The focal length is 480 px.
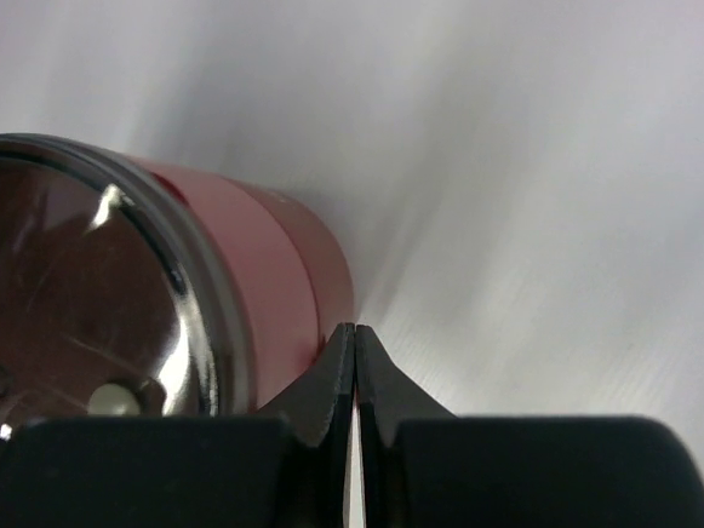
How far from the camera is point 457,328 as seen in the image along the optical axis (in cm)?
28.9

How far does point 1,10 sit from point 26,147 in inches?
11.73

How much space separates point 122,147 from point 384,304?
0.687 feet

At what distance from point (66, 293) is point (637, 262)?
27.7 centimetres

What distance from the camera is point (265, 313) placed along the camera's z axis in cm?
15.2

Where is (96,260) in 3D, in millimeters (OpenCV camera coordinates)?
(-76, -1, 141)

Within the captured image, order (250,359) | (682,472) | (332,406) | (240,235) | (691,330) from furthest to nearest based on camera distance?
(691,330), (240,235), (250,359), (332,406), (682,472)

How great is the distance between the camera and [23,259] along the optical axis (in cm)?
14.7

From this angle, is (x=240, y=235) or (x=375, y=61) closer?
(x=240, y=235)

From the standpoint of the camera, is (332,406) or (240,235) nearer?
(332,406)

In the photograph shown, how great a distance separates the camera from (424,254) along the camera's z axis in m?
0.290

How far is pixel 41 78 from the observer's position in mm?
338

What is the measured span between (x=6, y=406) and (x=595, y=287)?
28.2 cm

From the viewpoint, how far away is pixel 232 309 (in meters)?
0.132

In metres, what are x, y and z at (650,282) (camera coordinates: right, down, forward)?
(0.169, 0.011, 0.263)

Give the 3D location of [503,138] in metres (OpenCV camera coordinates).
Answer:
(0.088, -0.073, 0.274)

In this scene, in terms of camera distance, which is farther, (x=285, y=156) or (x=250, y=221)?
(x=285, y=156)

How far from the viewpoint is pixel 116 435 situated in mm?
34

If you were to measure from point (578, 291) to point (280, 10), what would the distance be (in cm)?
24.9

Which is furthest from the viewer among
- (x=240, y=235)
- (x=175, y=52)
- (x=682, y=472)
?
(x=175, y=52)

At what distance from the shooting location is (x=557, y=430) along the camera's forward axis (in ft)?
0.109

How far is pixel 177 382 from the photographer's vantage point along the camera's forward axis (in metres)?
0.137

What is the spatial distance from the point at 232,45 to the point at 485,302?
0.227 m
